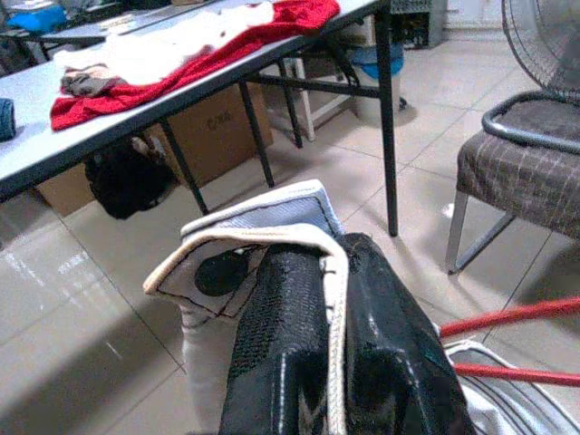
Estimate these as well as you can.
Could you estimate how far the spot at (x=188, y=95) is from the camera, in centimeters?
That's 48.3 cm.
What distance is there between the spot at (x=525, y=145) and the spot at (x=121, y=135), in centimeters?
About 73.7 cm apart.
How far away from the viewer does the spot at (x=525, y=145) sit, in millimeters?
Roughly 724 mm from the viewpoint.
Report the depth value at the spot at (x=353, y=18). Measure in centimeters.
Depth: 66.3 cm.
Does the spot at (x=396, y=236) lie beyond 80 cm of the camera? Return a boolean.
True
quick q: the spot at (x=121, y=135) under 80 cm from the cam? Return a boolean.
True
